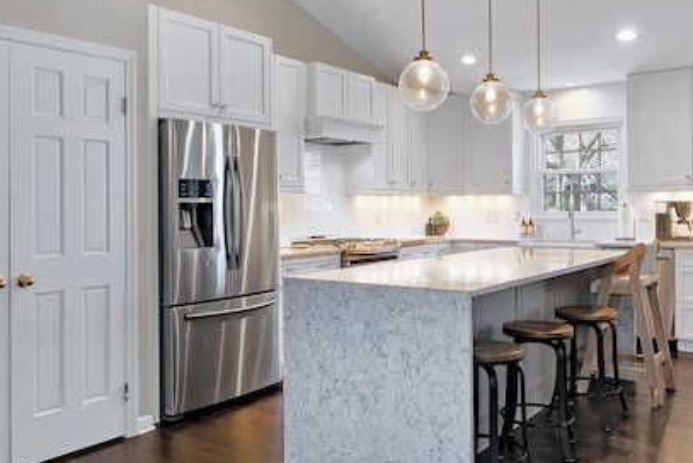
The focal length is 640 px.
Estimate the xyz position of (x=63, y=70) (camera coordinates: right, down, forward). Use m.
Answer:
(-1.41, -0.81, 3.30)

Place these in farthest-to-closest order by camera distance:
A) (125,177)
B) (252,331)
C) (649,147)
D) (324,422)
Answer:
(649,147) → (252,331) → (125,177) → (324,422)

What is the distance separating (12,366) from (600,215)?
5.21 m

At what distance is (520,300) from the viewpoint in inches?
140

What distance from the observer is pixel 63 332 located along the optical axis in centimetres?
334

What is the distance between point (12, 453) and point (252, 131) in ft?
7.26

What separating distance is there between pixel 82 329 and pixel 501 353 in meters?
2.13

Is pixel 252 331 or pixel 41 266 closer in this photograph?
pixel 41 266

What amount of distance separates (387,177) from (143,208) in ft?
9.46

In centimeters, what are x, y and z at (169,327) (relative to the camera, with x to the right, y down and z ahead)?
(-101, 55, 380)

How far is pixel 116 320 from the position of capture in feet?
11.7

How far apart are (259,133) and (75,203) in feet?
4.33

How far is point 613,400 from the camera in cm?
398

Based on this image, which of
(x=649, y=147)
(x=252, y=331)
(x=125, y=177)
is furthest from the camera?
(x=649, y=147)

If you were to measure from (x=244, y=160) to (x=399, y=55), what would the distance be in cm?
250

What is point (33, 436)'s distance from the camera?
3230mm

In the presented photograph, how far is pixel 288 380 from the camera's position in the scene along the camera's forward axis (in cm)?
310

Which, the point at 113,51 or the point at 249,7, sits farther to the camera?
the point at 249,7

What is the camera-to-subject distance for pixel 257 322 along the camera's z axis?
426 centimetres

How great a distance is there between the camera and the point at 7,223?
310 centimetres

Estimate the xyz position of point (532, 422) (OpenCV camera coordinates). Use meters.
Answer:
(1.02, 1.05, 3.50)

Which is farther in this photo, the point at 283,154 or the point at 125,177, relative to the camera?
the point at 283,154

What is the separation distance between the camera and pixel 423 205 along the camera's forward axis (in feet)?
23.1
